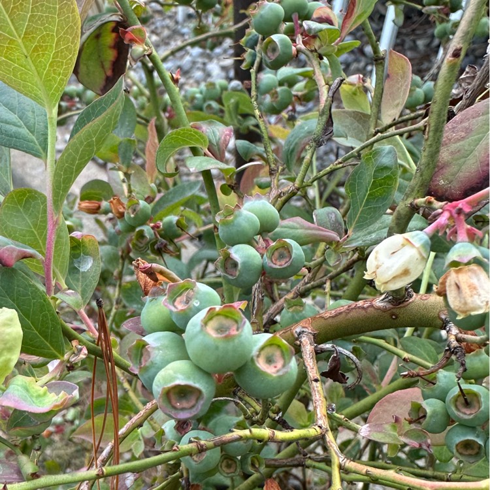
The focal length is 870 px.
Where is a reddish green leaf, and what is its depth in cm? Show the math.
Position in the image: (102, 57)
Opposite edges: (92, 90), (113, 20)
Size in pixels = √((113 - 92)² + (90 - 20)²) = 73 px
Actual size ≈ 1.9 cm
Depth = focal length · actual size / size in pixels = 870 · 1.9 / 73 = 22.6 cm
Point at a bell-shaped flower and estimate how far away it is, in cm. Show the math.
Position in the image: (398, 260)
Opposite edges: (364, 278), (428, 236)
Size in pixels = √((428 - 364)² + (278 - 236)²) = 77 px
Actual size ≈ 1.2 cm
Depth = focal length · actual size / size in pixels = 870 · 1.2 / 77 = 13.6 cm
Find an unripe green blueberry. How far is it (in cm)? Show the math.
Position in the image: (219, 339)
Opposite edges: (195, 363), (243, 315)
Size in pixels = √((243 - 195)² + (363 - 315)²) = 68 px
Actual size ≈ 1.0 cm
Depth = focal length · actual size / size in pixels = 870 · 1.0 / 68 = 12.8 cm
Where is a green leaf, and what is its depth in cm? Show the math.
Position in the image: (85, 140)
Opposite edges: (53, 206), (122, 79)
Size in pixels = √((122 - 53)² + (206 - 79)²) = 145 px
Actual size ≈ 2.8 cm
Depth = focal length · actual size / size in pixels = 870 · 2.8 / 145 = 16.8 cm
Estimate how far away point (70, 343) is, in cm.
17.7
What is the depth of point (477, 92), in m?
0.19
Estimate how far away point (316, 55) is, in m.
0.21
